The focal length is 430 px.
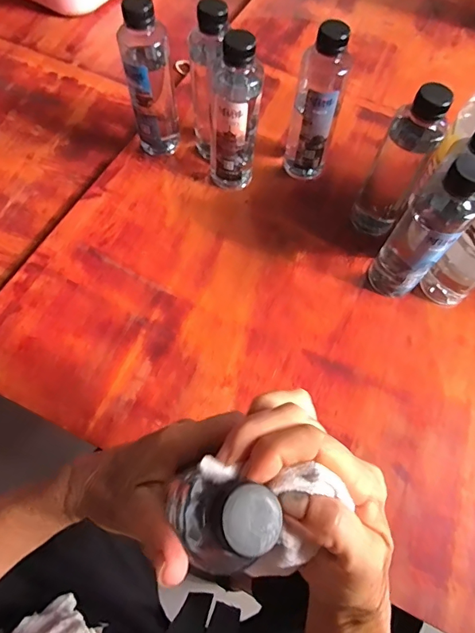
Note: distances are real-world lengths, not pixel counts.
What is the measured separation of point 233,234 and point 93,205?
0.583 feet

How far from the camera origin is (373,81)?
2.163ft

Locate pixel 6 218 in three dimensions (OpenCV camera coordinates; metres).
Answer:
(-0.291, -0.123, 0.538)

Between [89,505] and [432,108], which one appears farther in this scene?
[432,108]

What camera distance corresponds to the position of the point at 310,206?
0.55 m

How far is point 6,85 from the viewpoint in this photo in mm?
646

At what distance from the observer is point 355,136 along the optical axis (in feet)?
2.00

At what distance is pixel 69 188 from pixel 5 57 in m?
0.31

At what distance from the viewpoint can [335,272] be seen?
0.50 metres

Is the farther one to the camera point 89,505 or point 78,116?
point 78,116

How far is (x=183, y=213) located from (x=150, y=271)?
0.297 feet

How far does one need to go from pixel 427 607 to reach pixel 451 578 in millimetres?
33

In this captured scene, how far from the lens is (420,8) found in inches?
29.80

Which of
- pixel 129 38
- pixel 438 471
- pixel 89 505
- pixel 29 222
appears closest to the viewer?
pixel 89 505

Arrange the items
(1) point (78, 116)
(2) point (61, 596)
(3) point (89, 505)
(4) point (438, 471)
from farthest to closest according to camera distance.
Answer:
(1) point (78, 116) → (4) point (438, 471) → (2) point (61, 596) → (3) point (89, 505)

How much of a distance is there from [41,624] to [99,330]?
0.26m

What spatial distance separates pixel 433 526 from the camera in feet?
1.28

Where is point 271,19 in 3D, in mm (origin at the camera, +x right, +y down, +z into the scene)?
(57, -498, 719)

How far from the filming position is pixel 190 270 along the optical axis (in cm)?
49.6

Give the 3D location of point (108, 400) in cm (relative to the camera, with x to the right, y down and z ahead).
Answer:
(-12.7, 8.3, 42.4)

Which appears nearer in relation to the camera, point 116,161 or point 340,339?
point 340,339

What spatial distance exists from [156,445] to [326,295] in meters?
0.29

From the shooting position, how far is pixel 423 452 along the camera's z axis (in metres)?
0.42
